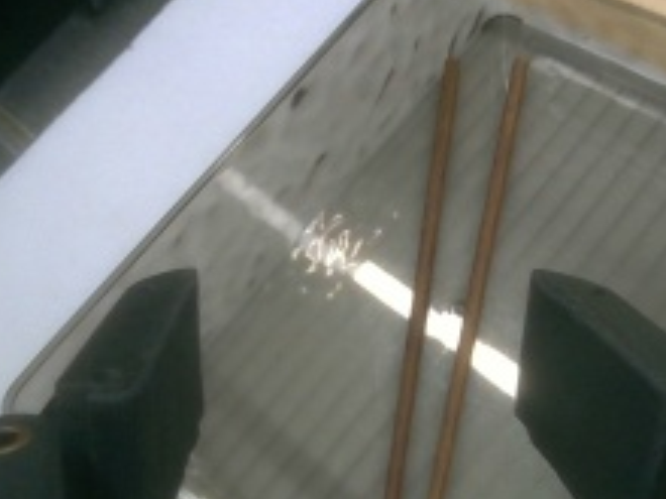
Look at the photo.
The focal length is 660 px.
Comparing point (x=267, y=113) with point (x=549, y=228), the object at greater depth is point (x=549, y=228).
From the viewpoint of this photo, point (x=485, y=331) is 0.252 m away.
Along the camera's viewing axis, point (x=361, y=427) is 0.246 m out.
